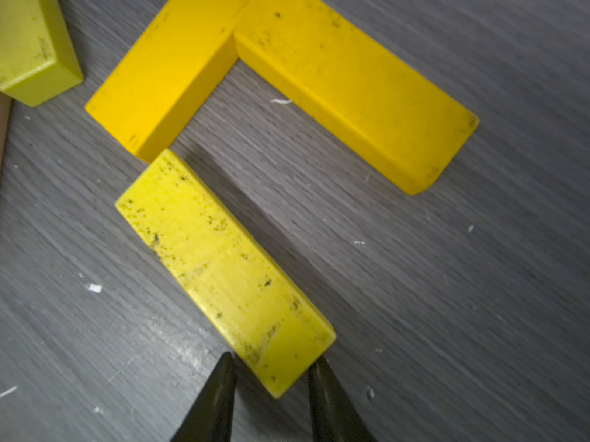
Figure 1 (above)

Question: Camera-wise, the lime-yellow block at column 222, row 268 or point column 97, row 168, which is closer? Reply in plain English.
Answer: The lime-yellow block at column 222, row 268 is closest.

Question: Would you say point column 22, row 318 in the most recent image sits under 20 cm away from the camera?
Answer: yep

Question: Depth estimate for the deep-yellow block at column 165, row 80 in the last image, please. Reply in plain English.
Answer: Around 9.3 cm.

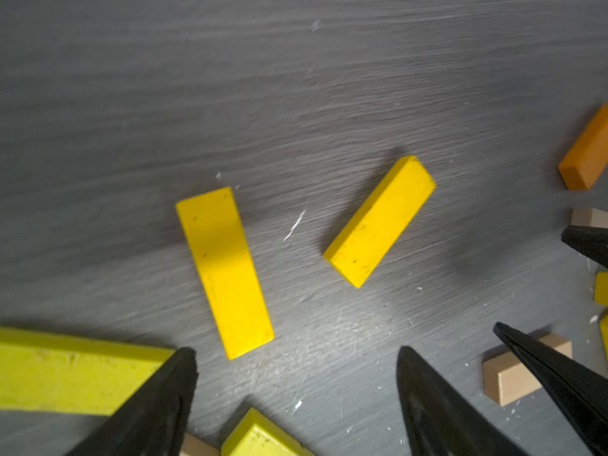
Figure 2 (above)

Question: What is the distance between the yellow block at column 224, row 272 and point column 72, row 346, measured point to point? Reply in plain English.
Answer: I get 8.5 cm.

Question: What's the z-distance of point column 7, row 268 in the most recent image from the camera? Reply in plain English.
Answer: Approximately 12.2 cm.

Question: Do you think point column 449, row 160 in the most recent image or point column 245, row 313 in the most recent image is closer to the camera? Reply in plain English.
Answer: Point column 245, row 313 in the most recent image is nearer.

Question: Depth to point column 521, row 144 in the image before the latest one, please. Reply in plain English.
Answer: The depth is 10.3 cm.

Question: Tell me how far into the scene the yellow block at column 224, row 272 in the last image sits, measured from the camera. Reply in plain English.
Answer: 14.3 cm, roughly.

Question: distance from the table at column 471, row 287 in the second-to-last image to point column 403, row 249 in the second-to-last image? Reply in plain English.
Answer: My estimate is 2.8 cm.

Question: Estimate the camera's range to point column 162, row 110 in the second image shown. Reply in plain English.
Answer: Maybe 14.0 cm.

